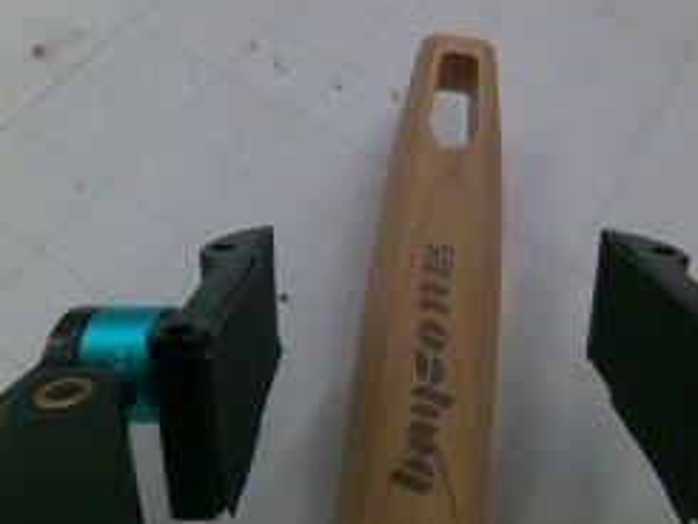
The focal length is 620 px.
- What's the spatial distance between the wooden handle @ [428, 331] and the mat @ [29, 118]? I need it in cm. Leave out the unit.
= 10.8
- Could you estimate how far point [337, 363] is from the camera? I need it in cm. Leave out the unit.
= 11.9
- So how far away from us is point [491, 508] in this picture? I need it in cm. Leave out the unit.
= 10.7
- For this photo, is point [126, 29] or the wooden handle @ [428, 331] closer to the camera?
= wooden handle @ [428, 331]
- What's the depth to point [95, 411]? I need it in cm. Leave out the unit.
= 6.4
